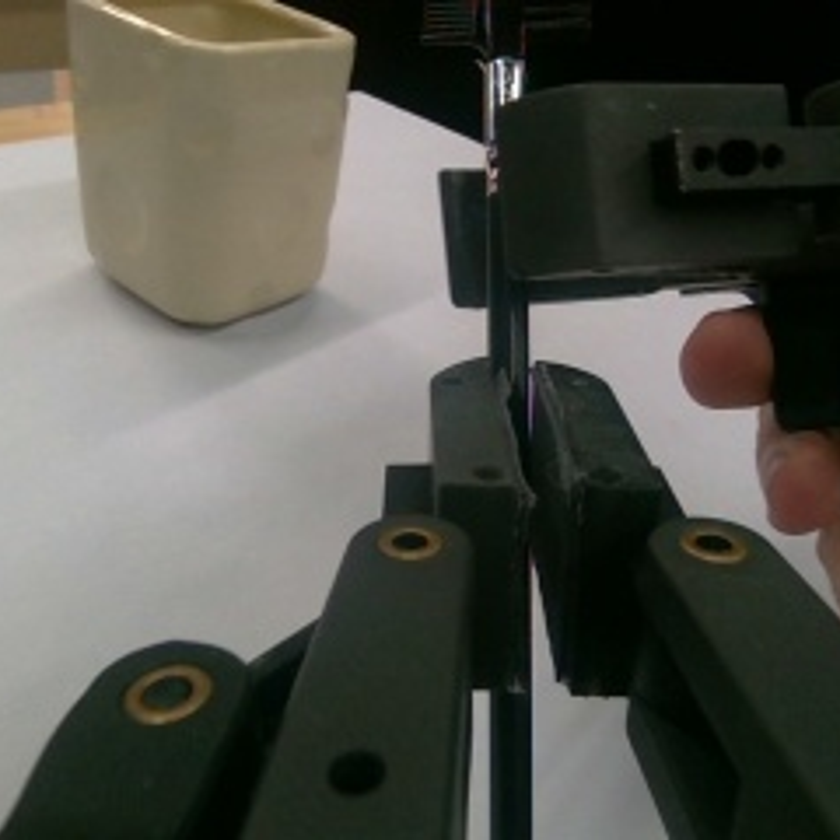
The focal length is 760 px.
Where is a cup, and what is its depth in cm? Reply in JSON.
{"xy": [208, 78], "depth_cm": 23.8}
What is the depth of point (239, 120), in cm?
25.0
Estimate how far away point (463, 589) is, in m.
0.07
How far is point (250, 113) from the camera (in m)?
0.25
